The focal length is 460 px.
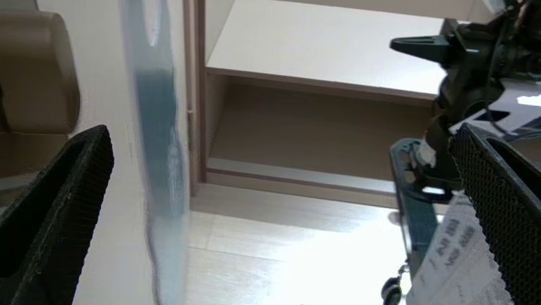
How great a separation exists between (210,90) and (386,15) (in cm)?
55.9

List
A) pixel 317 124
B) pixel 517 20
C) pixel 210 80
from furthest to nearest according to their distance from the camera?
pixel 317 124 > pixel 210 80 > pixel 517 20

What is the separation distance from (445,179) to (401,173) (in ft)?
0.20

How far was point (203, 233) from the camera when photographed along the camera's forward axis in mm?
1216

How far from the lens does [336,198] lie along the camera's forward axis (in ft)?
4.40

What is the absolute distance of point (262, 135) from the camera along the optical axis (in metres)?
1.43

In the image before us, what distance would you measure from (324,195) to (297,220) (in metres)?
0.12

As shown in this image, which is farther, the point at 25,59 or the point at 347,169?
the point at 347,169

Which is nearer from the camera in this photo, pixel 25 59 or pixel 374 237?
pixel 25 59

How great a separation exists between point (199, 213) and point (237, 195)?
12.8 cm

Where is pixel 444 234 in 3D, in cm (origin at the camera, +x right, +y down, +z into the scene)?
(17.2, 8.1, 46.0)

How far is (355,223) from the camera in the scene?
1310 mm

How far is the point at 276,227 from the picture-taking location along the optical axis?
1262 mm

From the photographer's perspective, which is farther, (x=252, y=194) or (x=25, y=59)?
(x=252, y=194)

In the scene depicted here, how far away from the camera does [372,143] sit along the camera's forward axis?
145.1 cm

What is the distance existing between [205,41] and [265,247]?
1.830ft

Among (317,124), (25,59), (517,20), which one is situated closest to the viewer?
(25,59)

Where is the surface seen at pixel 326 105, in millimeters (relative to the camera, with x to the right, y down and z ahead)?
(186, -157, 1541)

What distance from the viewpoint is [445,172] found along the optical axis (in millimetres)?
652

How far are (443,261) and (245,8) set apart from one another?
975mm

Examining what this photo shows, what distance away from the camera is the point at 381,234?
1.30 m

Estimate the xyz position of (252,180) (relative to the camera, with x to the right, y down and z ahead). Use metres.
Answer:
(-0.055, 0.082, 1.334)

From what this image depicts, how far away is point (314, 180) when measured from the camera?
4.316ft
